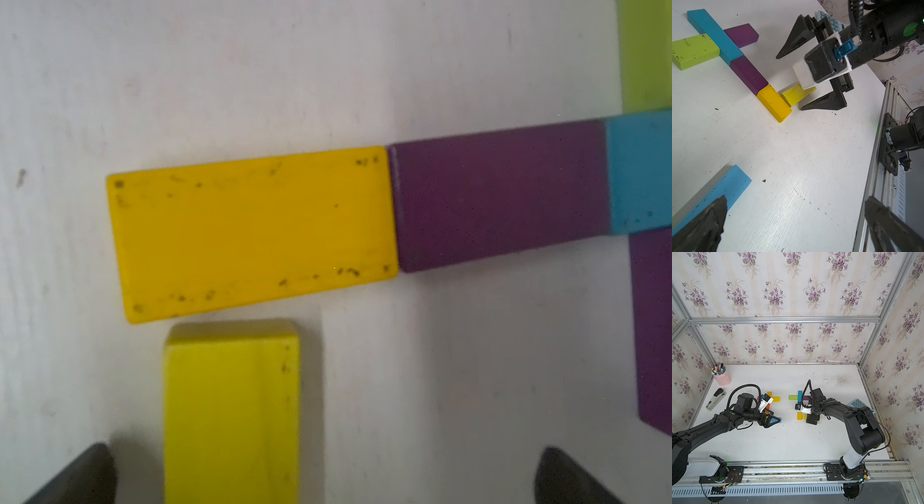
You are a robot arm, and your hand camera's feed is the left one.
how far ahead along the gripper direction is the golden-yellow flat block at (252, 234)
Answer: That'd be 1.5 centimetres.
In the wrist view, how should the gripper be shifted to sit in line with the golden-yellow flat block at (252, 234)?
Answer: Shift 1.3 centimetres left and 4.8 centimetres up.
Measure the sideways offset of the lemon-yellow flat rectangular block at (231, 462) from the jaws.
Answer: My estimate is 1.8 centimetres left.
I want to know how far the lemon-yellow flat rectangular block at (231, 462) is from the camera.
Answer: 9.0 centimetres from the camera.
